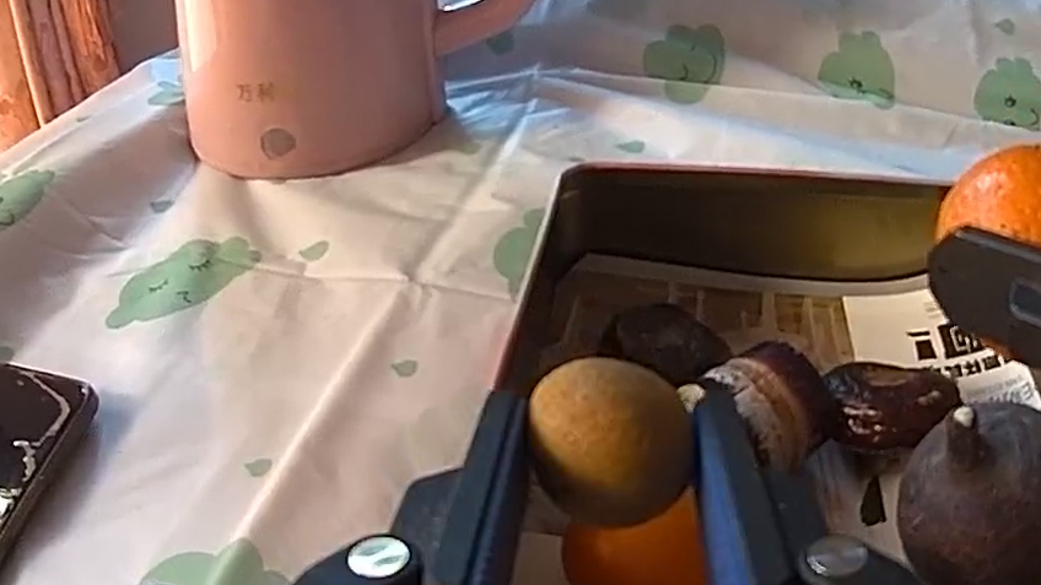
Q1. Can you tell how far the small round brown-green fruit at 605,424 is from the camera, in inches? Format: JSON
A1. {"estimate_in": 4.1}

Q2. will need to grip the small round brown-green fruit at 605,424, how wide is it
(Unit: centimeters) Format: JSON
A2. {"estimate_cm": 2.3}

